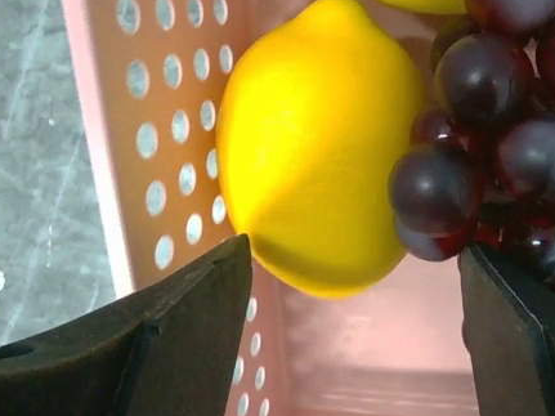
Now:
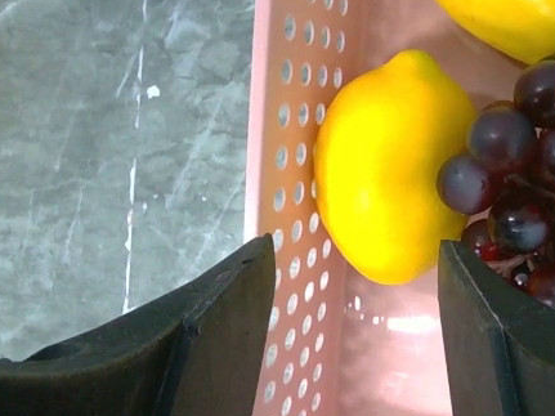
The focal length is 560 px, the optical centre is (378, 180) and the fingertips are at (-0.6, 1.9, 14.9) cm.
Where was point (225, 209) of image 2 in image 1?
[82, 133]
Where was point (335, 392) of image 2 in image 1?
[284, 359]
